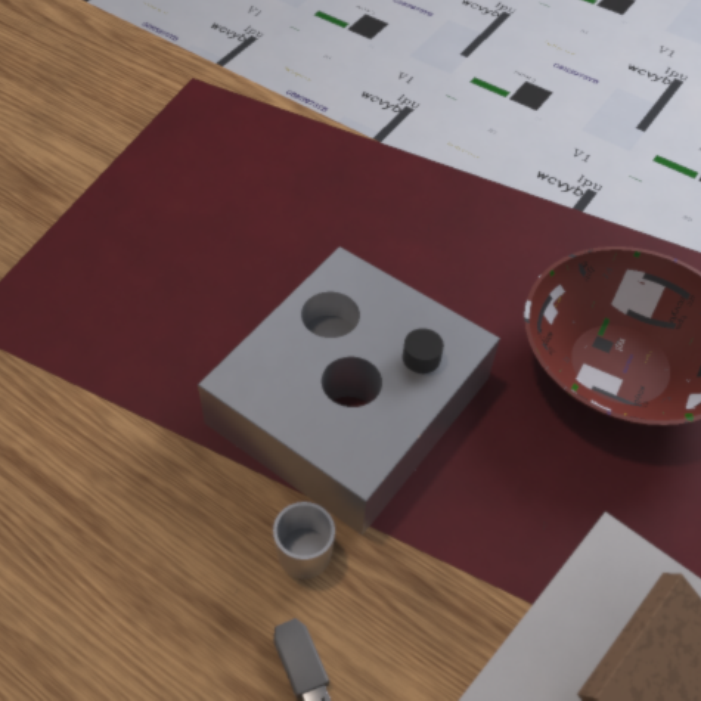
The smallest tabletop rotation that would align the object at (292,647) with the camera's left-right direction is 65 degrees.
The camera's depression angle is 54 degrees.
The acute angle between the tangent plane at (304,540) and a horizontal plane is 0 degrees.
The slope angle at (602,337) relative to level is 0 degrees.
